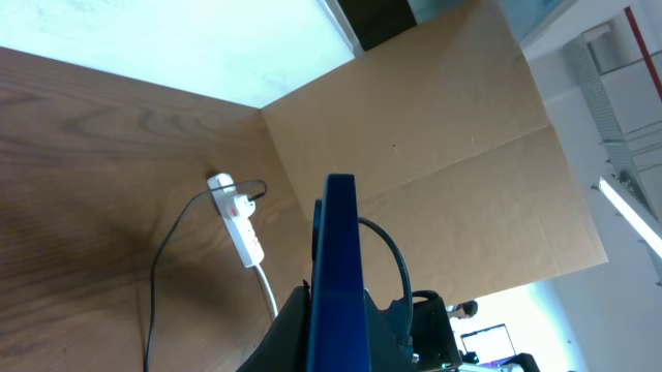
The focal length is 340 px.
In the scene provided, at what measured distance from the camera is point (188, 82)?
28.63 inches

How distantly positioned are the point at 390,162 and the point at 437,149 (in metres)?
0.141

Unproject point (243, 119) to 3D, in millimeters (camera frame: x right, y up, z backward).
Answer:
(-263, 195, -981)

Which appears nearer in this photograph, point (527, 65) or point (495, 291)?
point (527, 65)

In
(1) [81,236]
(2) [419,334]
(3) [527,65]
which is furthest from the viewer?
(3) [527,65]

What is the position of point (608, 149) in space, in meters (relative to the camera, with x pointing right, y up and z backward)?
(2.429, 0.325, -2.937)

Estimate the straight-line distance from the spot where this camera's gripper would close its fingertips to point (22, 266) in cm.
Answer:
41.4

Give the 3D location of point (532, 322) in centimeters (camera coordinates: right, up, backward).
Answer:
(199.3, -137.5, -334.3)

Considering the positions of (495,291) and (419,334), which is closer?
(419,334)

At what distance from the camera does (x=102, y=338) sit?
39.3 cm

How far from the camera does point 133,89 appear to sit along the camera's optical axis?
60.9cm

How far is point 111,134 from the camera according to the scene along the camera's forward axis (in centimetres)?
52.0

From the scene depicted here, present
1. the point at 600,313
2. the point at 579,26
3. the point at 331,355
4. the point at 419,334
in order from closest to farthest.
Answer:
1. the point at 331,355
2. the point at 419,334
3. the point at 579,26
4. the point at 600,313

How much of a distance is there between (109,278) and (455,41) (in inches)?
37.30

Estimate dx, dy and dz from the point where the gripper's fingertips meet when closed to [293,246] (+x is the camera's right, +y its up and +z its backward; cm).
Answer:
(-11.5, -13.9, -87.0)

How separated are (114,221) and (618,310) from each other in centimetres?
416.7

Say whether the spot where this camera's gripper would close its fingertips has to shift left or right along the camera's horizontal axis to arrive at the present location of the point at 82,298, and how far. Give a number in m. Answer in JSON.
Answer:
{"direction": "left", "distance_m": 0.294}

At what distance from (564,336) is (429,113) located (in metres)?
3.499

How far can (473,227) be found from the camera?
0.988m

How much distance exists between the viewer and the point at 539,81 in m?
3.091

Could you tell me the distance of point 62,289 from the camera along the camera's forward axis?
0.374 m

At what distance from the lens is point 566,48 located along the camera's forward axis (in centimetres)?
296.8

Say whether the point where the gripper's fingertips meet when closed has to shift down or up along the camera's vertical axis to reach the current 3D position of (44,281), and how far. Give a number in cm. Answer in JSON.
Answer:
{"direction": "down", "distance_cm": 7.0}

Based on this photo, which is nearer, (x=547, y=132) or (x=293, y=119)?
(x=547, y=132)

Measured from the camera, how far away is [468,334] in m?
2.695

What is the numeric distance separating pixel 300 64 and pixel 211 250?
1.747ft

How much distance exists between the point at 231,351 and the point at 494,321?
3357mm
